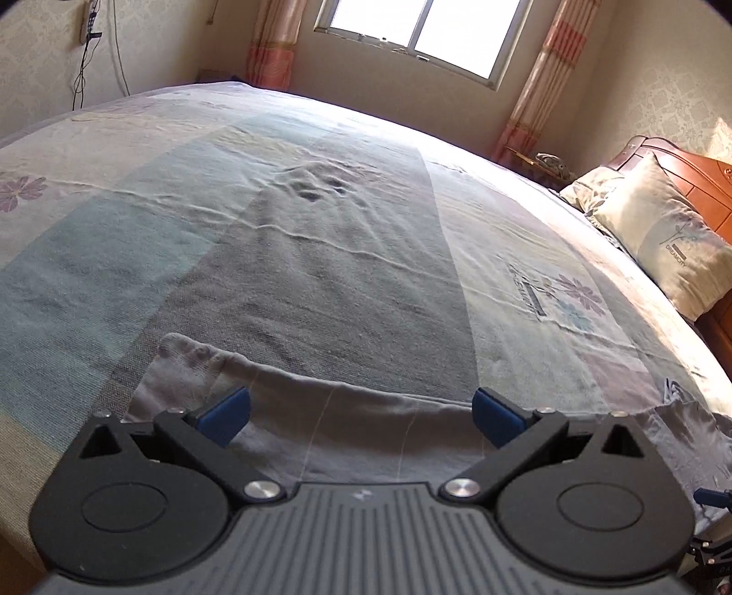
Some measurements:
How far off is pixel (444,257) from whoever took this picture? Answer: 39 centimeters.
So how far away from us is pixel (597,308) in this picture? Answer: Around 47 centimeters.
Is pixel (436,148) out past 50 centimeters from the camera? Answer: Yep.
